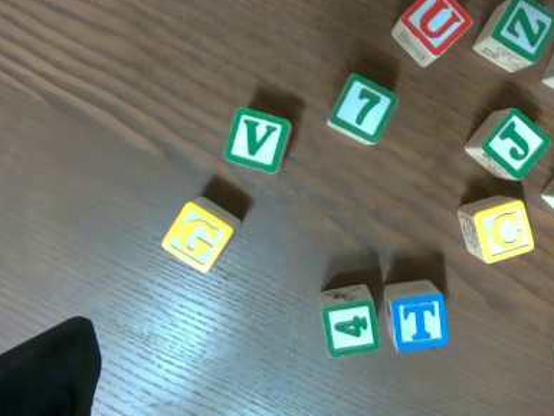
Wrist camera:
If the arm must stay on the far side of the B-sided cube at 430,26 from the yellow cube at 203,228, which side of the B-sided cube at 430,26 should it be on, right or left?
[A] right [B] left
A
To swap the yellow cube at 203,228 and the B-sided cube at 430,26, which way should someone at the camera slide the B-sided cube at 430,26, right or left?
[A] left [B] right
A
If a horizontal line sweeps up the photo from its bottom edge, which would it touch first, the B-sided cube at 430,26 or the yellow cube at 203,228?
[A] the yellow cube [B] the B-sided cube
A
